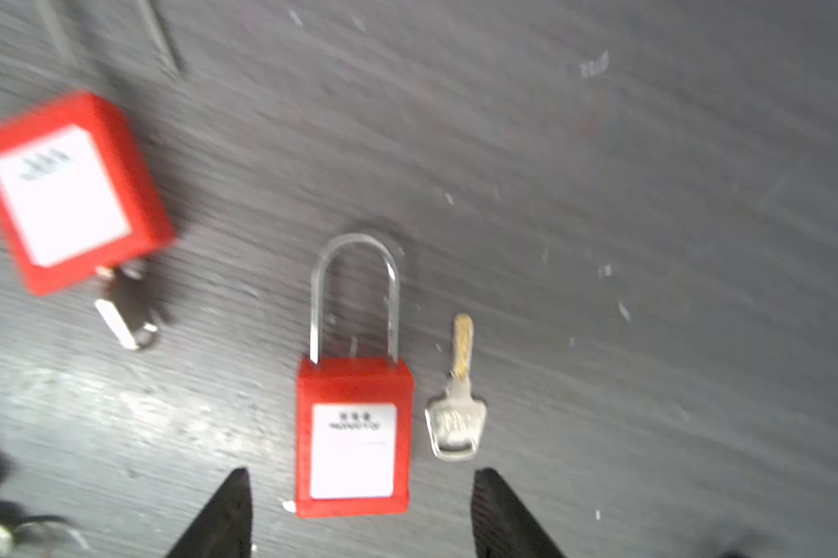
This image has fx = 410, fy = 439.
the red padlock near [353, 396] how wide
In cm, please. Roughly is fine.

about 4 cm

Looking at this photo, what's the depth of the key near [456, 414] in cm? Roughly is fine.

about 16 cm

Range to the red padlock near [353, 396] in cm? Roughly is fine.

about 13 cm

